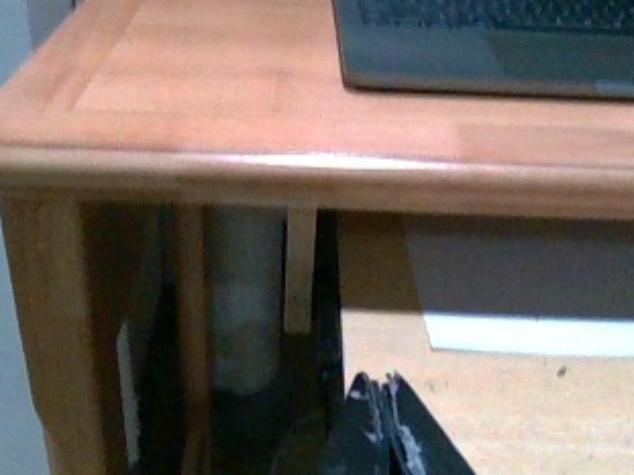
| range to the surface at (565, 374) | 0.352 m |
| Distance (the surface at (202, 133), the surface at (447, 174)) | 0.109 m |
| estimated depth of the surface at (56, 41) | 0.465 m |
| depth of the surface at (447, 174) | 0.346 m |
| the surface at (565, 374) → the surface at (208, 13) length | 0.321 m |
